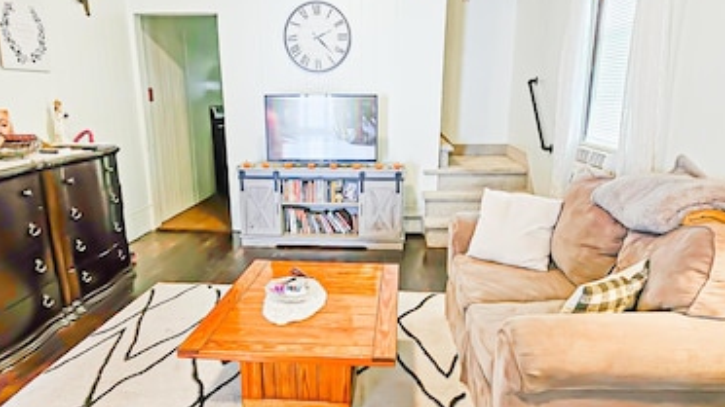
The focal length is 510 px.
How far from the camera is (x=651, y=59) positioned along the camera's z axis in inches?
99.6

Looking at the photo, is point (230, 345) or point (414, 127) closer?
point (230, 345)

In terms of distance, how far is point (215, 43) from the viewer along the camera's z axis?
588 cm

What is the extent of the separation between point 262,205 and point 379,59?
5.21 feet

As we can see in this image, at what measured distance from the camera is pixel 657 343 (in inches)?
53.6

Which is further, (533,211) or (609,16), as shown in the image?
(609,16)

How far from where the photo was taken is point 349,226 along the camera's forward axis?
4312 mm

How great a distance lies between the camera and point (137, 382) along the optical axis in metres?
2.24

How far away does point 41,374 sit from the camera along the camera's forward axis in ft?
7.57

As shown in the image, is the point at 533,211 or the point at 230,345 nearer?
the point at 230,345

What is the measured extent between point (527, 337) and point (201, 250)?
334 cm

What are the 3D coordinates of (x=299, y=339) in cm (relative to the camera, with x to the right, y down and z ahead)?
(-23, 50, 183)

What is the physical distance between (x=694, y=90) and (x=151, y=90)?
4.15 metres

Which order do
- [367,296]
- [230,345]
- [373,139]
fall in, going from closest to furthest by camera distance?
[230,345], [367,296], [373,139]

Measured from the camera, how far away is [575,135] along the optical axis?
3.48m

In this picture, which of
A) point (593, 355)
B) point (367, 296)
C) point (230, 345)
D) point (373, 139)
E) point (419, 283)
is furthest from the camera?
point (373, 139)

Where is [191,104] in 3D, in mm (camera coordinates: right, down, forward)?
(-1818, -1049, 5541)

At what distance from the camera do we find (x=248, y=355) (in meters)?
1.73

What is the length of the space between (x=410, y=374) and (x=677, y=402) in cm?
111

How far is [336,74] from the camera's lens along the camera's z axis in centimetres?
447

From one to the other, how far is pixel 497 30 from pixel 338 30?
1.59 metres

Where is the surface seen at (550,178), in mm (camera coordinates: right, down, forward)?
(1442, -186, 3942)

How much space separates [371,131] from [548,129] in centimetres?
144
